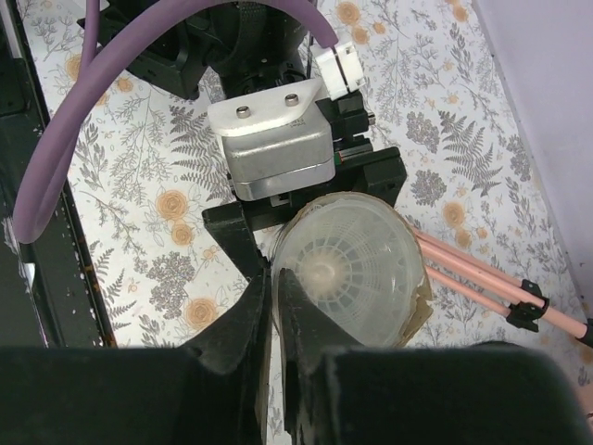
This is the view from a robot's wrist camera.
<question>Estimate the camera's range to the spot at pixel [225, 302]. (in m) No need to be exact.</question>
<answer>0.52 metres</answer>
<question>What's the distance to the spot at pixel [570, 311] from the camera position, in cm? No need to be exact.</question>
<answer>68 centimetres</answer>
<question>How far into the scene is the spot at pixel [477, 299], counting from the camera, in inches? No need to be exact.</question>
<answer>21 inches</answer>
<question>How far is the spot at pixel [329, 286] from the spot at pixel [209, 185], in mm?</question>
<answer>405 millimetres</answer>
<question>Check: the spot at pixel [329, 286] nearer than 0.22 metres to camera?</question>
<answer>Yes</answer>
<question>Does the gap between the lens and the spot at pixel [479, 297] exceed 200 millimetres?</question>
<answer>Yes</answer>
